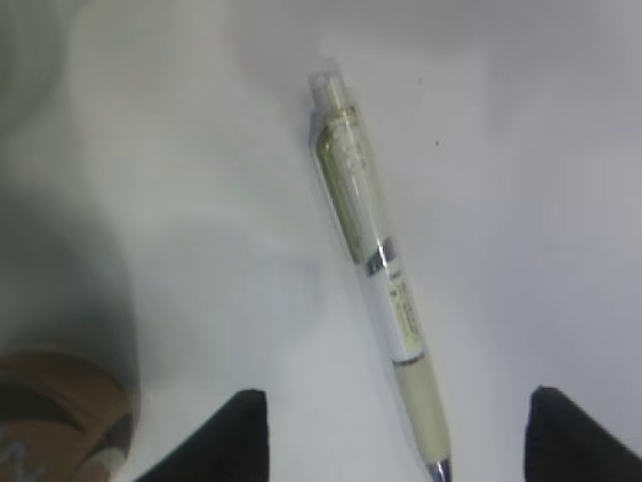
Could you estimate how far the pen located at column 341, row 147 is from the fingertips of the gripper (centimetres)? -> 9.8 cm
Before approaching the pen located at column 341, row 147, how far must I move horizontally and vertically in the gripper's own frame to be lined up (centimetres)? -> 1.7 cm to the left, then 4.3 cm up
